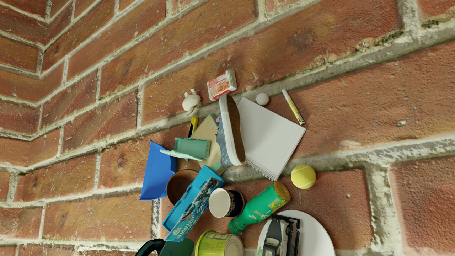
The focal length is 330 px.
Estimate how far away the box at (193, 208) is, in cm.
102.2
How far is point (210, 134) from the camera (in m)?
1.112
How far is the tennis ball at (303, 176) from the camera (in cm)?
86.8
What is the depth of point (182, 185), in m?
1.101
